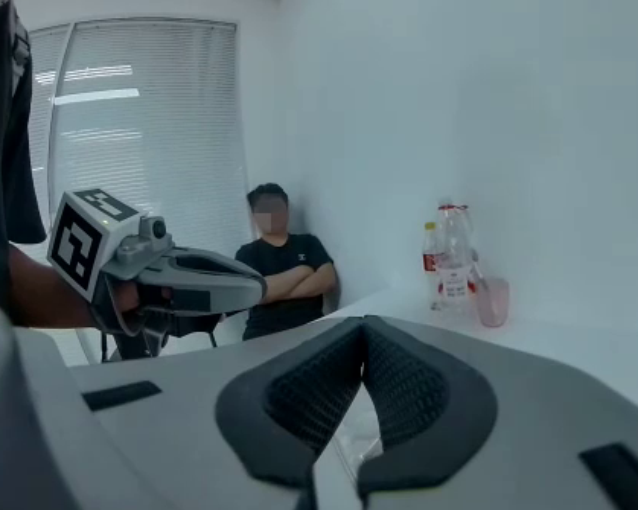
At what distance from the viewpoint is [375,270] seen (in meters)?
0.85

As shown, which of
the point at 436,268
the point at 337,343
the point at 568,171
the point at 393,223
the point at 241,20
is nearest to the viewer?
the point at 337,343

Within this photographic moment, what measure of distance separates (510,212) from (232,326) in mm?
1353

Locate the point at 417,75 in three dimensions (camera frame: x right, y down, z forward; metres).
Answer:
(0.245, -0.465, 0.444)

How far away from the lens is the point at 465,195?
17.76 inches

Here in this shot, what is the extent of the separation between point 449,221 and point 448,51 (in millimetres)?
422

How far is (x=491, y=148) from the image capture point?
0.36 m

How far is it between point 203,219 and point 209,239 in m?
0.12

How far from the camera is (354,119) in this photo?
0.72m

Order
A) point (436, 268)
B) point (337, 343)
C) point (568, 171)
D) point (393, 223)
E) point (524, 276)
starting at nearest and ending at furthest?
point (337, 343) < point (568, 171) < point (524, 276) < point (436, 268) < point (393, 223)

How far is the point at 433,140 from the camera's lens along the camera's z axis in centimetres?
47.9

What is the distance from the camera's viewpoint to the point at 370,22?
19.78 inches

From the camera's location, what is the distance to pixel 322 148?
0.96 meters

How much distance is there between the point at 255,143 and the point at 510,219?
1.34 m

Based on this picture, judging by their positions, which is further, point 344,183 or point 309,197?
point 309,197

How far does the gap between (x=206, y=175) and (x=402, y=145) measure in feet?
3.64

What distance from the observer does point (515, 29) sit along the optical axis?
0.20 meters

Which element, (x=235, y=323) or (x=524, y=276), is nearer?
(x=524, y=276)

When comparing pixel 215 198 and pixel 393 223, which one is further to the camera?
pixel 215 198

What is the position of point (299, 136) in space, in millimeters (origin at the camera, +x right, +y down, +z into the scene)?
(-126, -629, 1142)

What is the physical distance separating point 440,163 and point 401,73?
29.6 cm

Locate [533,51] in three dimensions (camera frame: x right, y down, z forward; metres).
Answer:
(0.385, -0.362, 0.198)

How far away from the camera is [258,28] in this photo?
3.615 ft
